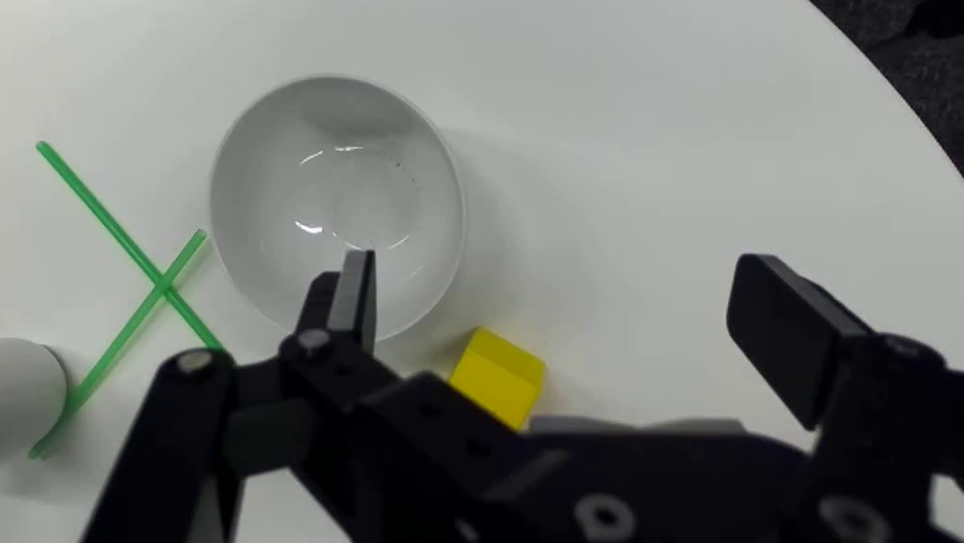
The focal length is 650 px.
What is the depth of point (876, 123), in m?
0.374
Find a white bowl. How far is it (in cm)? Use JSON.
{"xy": [336, 182], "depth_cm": 43.7}
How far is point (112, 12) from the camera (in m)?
0.470
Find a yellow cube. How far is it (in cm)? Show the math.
Location: (496, 377)
Edges: (461, 357), (536, 399)
Apparent size = sqrt((536 - 461)^2 + (399 - 357)^2) = 86 px
Physical size ≈ 5.0 cm
Distance from the camera = focal length * physical size / apparent size = 650 * 5.0 / 86 = 37.8 cm
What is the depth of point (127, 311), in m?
0.494
